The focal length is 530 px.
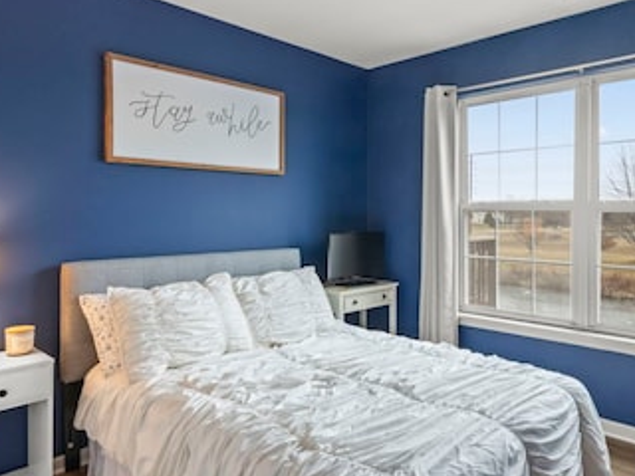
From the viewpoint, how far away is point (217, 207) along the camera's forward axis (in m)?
3.55

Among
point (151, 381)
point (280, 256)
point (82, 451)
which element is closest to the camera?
point (151, 381)

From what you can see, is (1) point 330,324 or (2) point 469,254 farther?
(2) point 469,254

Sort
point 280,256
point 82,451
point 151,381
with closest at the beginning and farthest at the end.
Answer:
point 151,381
point 82,451
point 280,256

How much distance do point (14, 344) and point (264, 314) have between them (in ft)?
3.81

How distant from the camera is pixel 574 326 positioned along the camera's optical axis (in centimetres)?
320

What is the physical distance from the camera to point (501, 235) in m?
3.64

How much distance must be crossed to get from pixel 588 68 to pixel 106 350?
3.14m

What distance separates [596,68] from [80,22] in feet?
9.70

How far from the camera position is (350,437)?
69.3 inches

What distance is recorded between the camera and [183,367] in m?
2.59

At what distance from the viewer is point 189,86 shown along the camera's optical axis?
3.33 metres

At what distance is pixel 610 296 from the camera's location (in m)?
3.05

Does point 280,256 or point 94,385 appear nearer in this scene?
point 94,385

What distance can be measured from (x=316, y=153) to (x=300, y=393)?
2.31 meters

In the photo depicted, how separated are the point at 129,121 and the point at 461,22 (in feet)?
7.09

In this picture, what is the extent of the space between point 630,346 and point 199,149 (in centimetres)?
286

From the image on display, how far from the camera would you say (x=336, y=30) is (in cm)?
361

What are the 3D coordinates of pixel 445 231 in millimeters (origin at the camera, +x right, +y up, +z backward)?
(956, 57, -3763)

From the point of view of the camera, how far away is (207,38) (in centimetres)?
343

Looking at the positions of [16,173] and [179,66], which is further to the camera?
[179,66]

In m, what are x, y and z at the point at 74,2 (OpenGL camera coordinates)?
(-1.25, 1.25, -2.93)

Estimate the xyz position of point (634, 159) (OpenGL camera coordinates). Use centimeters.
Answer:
(190, 47, -292)
